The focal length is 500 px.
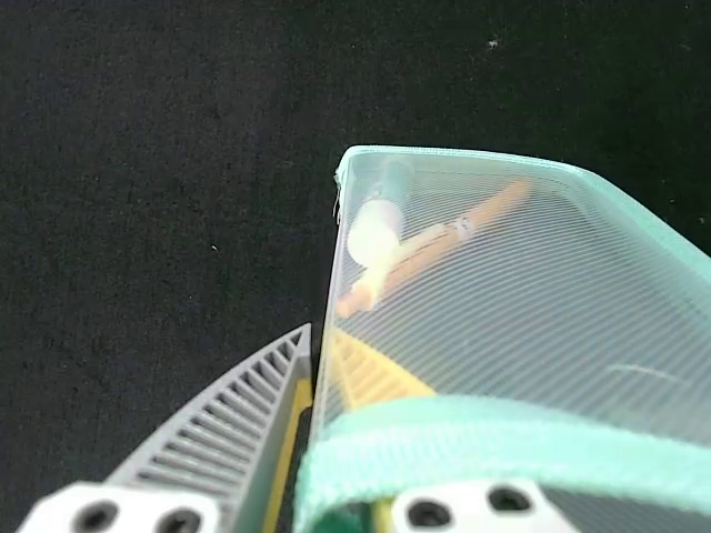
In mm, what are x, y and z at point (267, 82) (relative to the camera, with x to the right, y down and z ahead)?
(-45, -94, 260)

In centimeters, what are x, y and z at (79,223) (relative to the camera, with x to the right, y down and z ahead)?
(-14.6, -2.2, 26.7)

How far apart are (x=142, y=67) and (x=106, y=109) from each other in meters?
0.030

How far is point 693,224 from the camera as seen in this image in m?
0.235

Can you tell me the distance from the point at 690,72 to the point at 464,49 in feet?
0.351

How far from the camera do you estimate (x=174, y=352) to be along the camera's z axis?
0.846ft

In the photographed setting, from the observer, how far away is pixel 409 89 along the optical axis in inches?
9.94

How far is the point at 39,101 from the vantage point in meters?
0.273

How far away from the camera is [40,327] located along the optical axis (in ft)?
0.872

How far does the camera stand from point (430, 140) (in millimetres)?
250

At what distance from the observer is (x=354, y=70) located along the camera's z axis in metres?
0.256

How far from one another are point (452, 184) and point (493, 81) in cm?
7.7

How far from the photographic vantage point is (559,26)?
9.69 inches

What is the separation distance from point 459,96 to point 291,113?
0.085 metres
